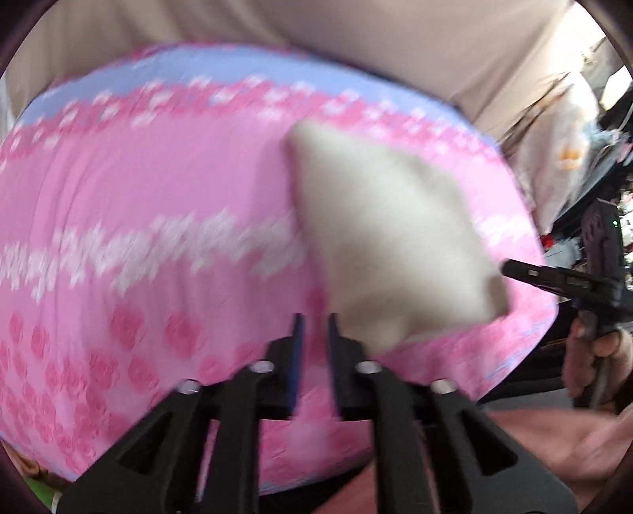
Of the pink floral bedsheet @ (150, 206) and point (463, 436), which lies nearer to the camera? Answer in a sentence.
Point (463, 436) sits closer.
Next, the distance between the pink floral bedsheet @ (150, 206) and point (452, 84). Answer in a sentence.
I get 76.6 centimeters.
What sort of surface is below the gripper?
Patterned fabric, like bedding
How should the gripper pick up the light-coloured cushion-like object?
Pinch an edge or corner firmly enough to hold the soft fabric, then lift it slowly.
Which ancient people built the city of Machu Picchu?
The Inca built Machu Picchu in the 15th century.
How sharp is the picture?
Somewhat blurry
